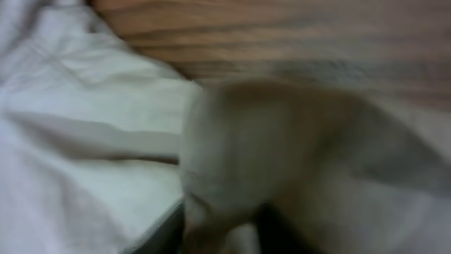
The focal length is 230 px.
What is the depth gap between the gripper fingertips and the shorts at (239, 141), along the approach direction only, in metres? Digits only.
0.034
